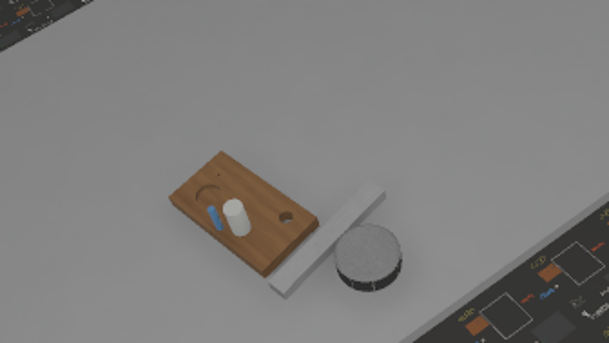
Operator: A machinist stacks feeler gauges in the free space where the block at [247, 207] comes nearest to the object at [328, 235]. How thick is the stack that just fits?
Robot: about 15 mm
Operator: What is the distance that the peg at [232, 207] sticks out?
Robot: about 50 mm
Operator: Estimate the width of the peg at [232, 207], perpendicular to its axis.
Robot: about 27 mm
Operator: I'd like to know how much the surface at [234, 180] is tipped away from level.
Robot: about 0°
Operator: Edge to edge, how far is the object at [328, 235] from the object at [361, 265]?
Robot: about 8 mm
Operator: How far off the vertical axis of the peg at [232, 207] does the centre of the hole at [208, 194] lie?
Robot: about 82 mm
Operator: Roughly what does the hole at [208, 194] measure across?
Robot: about 38 mm
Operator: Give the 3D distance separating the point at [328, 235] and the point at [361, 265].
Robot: about 77 mm
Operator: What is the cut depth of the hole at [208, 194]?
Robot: about 8 mm
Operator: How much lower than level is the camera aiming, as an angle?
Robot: about 51°
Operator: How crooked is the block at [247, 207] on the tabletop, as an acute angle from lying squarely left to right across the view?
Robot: about 44°
